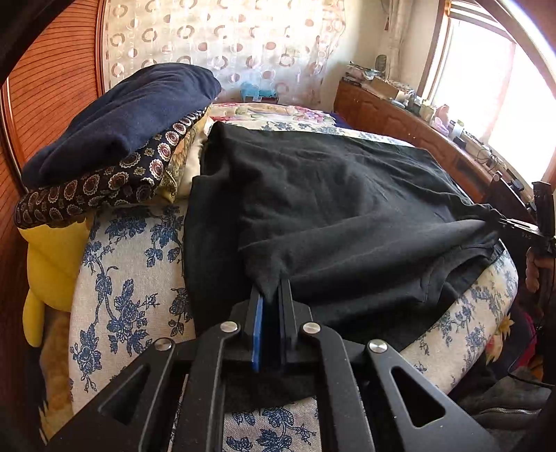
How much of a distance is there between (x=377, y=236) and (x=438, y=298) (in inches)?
3.18

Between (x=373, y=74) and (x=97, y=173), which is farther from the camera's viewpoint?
(x=373, y=74)

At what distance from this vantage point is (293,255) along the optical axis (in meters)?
0.144

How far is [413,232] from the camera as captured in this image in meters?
0.186

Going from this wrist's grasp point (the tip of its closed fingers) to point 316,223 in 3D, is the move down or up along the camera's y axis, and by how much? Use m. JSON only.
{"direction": "up", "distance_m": 0.044}

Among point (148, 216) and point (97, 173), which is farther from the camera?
point (148, 216)

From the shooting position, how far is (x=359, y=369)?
0.061 metres

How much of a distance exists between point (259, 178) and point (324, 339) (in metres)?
0.156

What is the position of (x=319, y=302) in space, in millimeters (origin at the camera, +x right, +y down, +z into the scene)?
(29, 43, 131)

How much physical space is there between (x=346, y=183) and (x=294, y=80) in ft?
6.453

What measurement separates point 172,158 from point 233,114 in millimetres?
1074

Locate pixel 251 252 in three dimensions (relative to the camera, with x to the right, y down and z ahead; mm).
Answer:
(-14, 11, 140)

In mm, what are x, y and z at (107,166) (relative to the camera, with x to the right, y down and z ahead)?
(-110, -45, 105)

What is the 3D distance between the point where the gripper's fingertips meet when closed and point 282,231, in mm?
50

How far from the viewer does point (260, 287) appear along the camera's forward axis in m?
0.112

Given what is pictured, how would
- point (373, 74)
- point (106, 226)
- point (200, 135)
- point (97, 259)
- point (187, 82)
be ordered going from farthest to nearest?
1. point (373, 74)
2. point (200, 135)
3. point (187, 82)
4. point (106, 226)
5. point (97, 259)

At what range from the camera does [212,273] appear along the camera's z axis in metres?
0.140

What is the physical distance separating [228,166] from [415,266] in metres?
0.202

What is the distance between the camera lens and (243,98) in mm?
1577

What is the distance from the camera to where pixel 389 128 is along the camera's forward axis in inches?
53.79

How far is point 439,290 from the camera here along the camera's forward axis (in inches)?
5.64

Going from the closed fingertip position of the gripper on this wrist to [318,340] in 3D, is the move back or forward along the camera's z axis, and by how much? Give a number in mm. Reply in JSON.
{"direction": "back", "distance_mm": 62}

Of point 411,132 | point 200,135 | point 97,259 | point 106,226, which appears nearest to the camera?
point 97,259

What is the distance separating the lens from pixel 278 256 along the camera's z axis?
0.458 feet

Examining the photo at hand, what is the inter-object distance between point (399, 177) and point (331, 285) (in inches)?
9.79

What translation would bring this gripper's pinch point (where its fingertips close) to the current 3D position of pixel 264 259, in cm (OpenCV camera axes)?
(-0.5, -2.0, 0.5)
